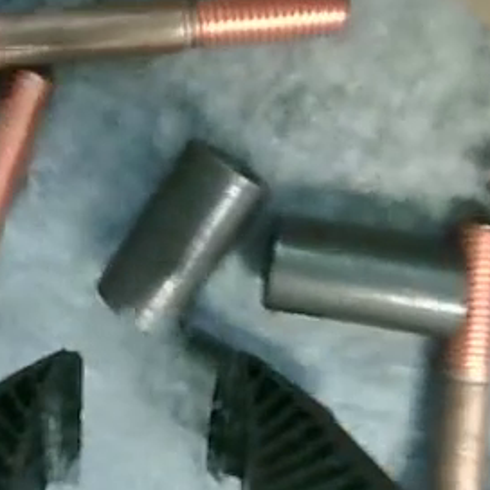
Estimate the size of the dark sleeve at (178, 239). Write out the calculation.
Physical size ≈ 3.2 cm
Endpoints: (131, 311), (231, 161)
Size in the image = √((231 − 131)² + (311 − 161)²) = 180 px
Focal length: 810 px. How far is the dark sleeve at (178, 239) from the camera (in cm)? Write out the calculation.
Depth = focal length × physical size ÷ size in the image = 810 × 3.2 ÷ 180 = 14.4 cm
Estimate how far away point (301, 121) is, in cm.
15.4
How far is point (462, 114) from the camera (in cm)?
15.1
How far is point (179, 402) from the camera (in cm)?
16.6
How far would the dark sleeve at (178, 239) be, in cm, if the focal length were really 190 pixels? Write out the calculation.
Depth = focal length × physical size ÷ size in the image = 190 × 3.2 ÷ 180 = 3.4 cm
